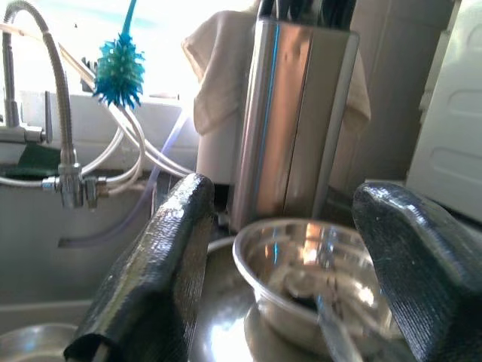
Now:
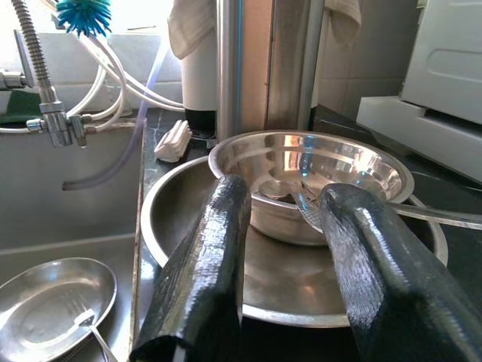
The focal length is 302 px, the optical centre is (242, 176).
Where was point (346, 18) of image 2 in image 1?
[357, 113]
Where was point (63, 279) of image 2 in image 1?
[40, 349]
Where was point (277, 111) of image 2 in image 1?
[295, 197]
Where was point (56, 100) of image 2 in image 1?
[75, 163]
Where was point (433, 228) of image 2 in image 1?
hidden
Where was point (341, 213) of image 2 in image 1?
on the gripper
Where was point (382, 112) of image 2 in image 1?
hidden
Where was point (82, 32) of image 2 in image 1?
[112, 102]
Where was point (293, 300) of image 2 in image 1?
out of view
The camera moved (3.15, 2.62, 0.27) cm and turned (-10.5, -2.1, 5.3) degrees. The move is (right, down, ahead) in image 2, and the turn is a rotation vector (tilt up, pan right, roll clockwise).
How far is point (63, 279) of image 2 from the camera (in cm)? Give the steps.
Same point in image 1: (40, 349)
Lens distortion: small
With the camera's turn undone = (40, 349) rotated by (10.5, 2.1, -5.3) degrees = (84, 294)
Disparity in x = 84 - 63 = 21 px
Pixels from centre = 84 - 242 = -158 px
Depth = (focal length * move right - pixels from centre * move ahead) / disparity = (302 * 3.15 - (-158) * 0.27) / 21 = (951.3 - (-42.66)) / 21 = 993.96 / 21 = 47.3 cm
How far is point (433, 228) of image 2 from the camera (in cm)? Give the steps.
Same point in image 1: hidden, so can't triangulate
Depth by eye: about 19.5 cm
